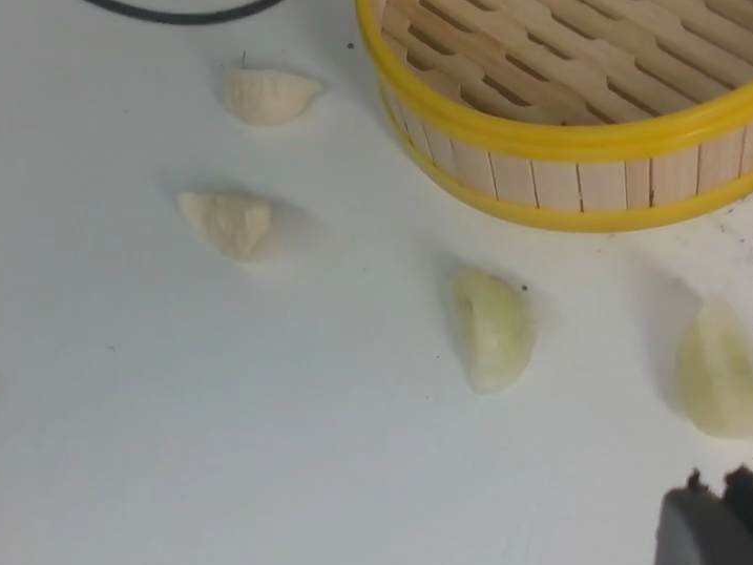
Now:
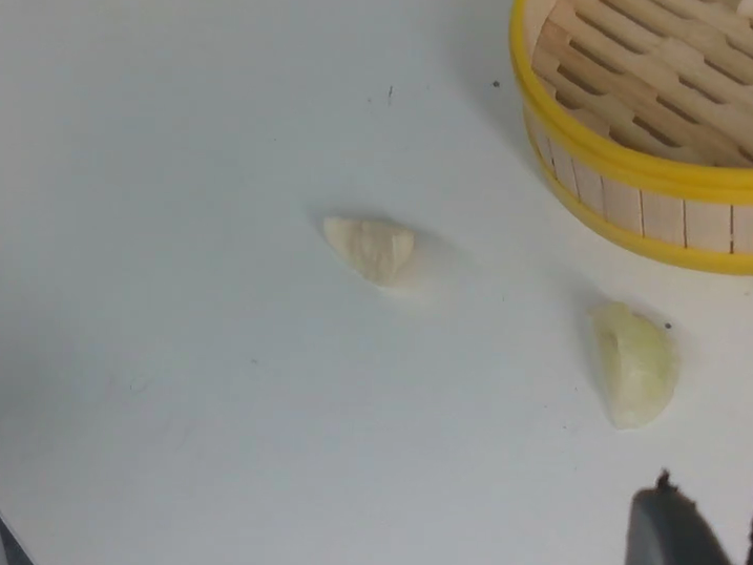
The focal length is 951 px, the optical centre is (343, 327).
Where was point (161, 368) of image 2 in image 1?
[14, 359]
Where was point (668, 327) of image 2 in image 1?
[524, 289]
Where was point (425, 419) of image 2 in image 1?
[289, 397]
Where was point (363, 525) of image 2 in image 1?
[229, 511]
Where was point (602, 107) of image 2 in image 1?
[452, 67]
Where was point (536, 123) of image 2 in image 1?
[385, 86]
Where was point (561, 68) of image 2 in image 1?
[411, 28]
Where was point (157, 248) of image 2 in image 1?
[5, 232]
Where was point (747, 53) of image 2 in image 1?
[592, 6]
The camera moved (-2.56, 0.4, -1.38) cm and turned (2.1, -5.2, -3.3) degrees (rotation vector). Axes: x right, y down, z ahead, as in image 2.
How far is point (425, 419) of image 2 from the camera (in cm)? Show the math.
Same point in image 1: (289, 397)
Lens distortion: small
With the camera's turn undone = (289, 397) rotated by (-2.1, 5.2, 3.3) degrees = (370, 431)
Shift in x = 370 - 425 = -55 px
Pixels from centre = 370 - 343 = 27 px
Depth = (focal length · move right - pixels from centre · move ahead) / shift = (951 · (-2.56) - 27 · (-1.38)) / (-55) = (-2434.56 - (-37.26)) / (-55) = -2397.3 / (-55) = 43.6 cm
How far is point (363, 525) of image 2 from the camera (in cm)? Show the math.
Same point in image 1: (229, 511)
Lens distortion: small
With the camera's turn undone = (229, 511) rotated by (-2.1, 5.2, 3.3) degrees = (304, 542)
Shift in x = 304 - 363 = -59 px
Pixels from centre = 304 - 343 = -39 px
Depth = (focal length · move right - pixels from centre · move ahead) / shift = (951 · (-2.56) - (-39) · (-1.38)) / (-59) = (-2434.56 - 53.82) / (-59) = -2488.38 / (-59) = 42.2 cm
